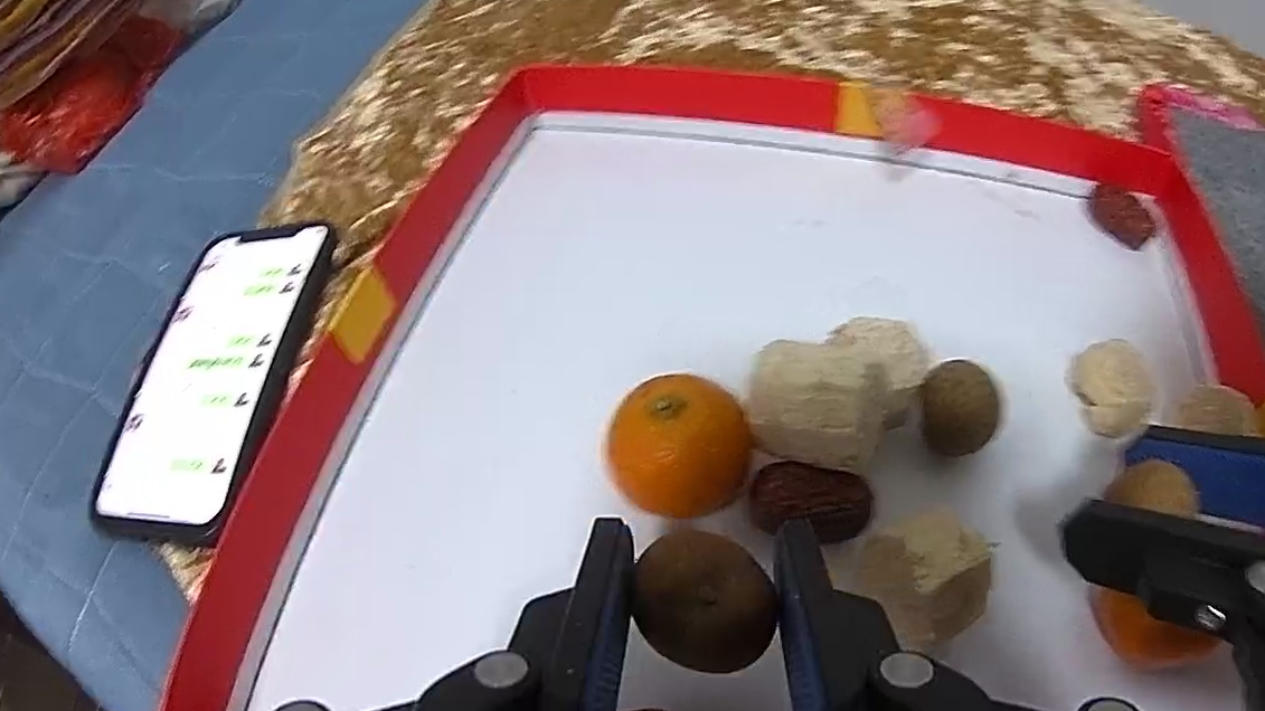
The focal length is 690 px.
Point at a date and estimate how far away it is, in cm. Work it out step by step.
Pixel: (812, 501)
Endpoints: (748, 492), (873, 515)
Apparent size = sqrt((873 - 748)**2 + (515 - 492)**2) = 127 px
Real size ~ 2.5 cm
Distance = focal length * real size / apparent size = 690 * 2.5 / 127 = 13.6 cm
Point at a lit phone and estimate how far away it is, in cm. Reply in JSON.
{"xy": [214, 378], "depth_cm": 17.6}
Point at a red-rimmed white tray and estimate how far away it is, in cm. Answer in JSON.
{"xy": [443, 233], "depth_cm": 19.5}
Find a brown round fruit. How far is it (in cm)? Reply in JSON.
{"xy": [706, 602], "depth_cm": 9.9}
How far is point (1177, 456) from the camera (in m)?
0.13
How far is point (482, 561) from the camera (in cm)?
14.3
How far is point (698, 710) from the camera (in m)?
0.12
